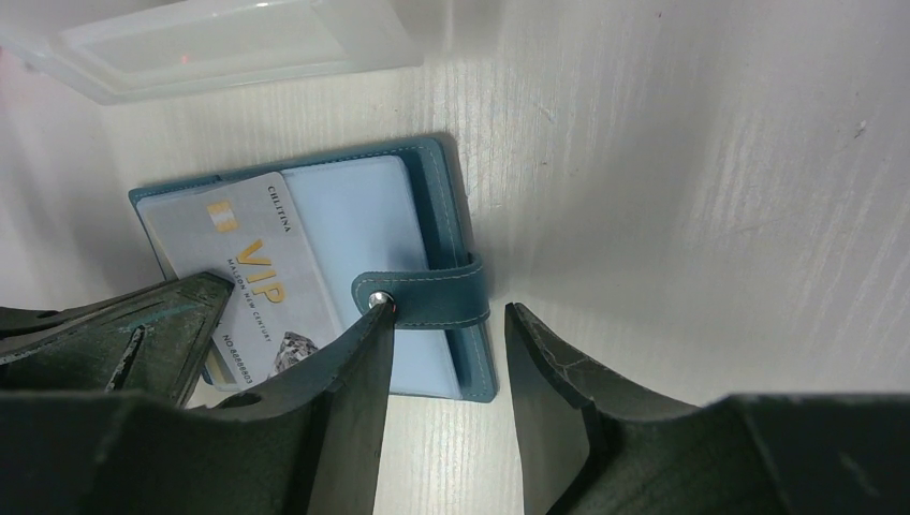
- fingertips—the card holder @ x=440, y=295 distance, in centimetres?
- Roughly 0.6 cm
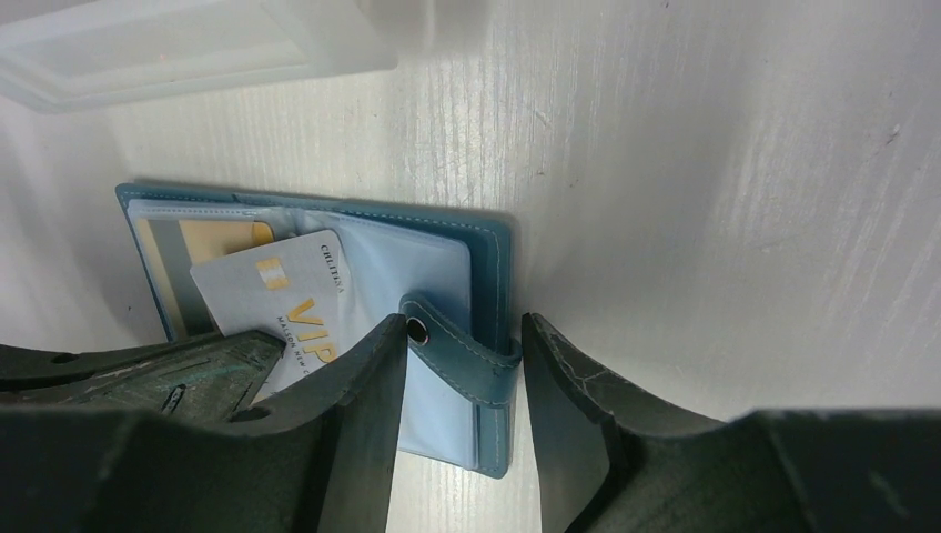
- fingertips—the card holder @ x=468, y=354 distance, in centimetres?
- Roughly 1.1 cm
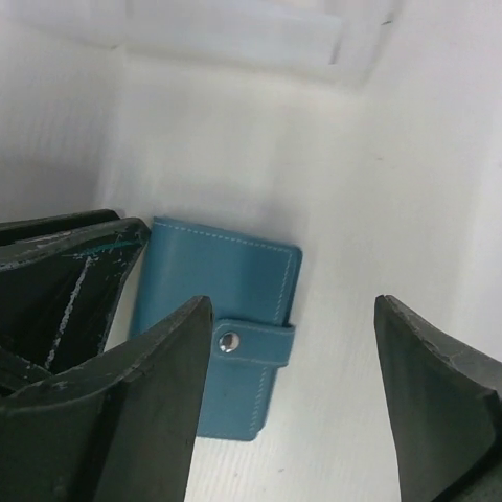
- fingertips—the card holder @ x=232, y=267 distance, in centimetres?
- Roughly 8.2 cm
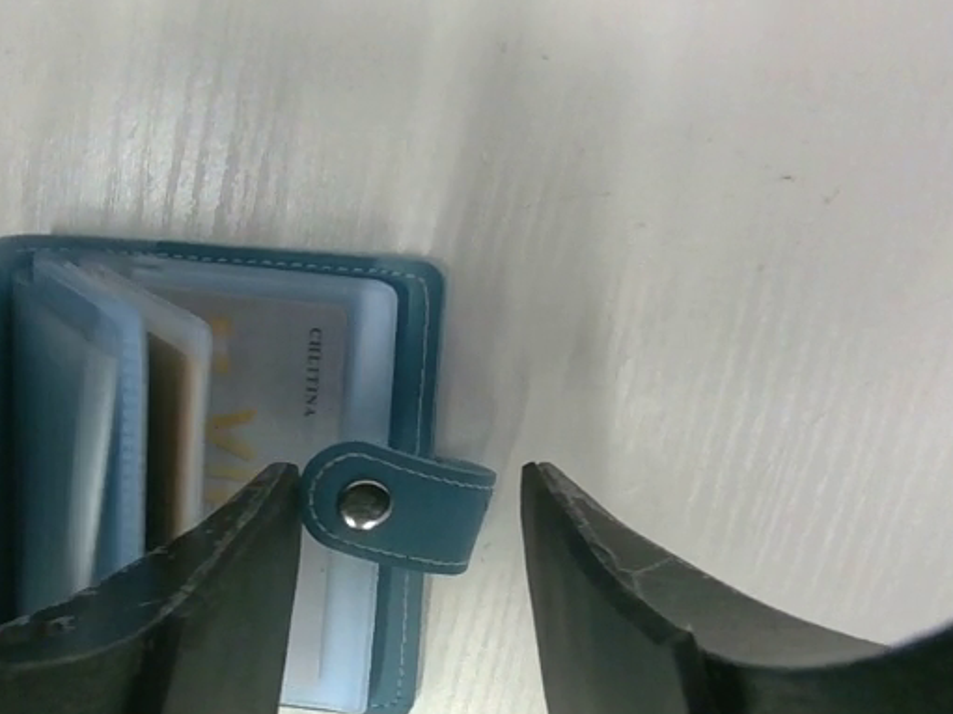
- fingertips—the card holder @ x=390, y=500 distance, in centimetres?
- Roughly 1.2 cm
